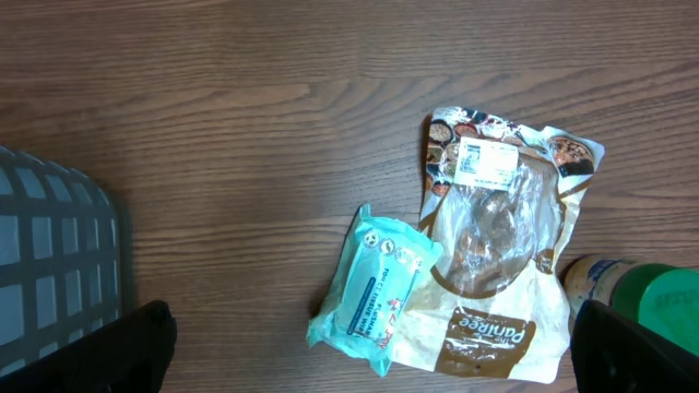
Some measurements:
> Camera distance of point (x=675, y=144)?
33.3 cm
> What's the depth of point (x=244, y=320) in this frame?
31.2 cm
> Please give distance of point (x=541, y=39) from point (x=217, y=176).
32.7 cm
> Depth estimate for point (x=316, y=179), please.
32.0 cm
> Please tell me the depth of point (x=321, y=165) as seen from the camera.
32.1 cm
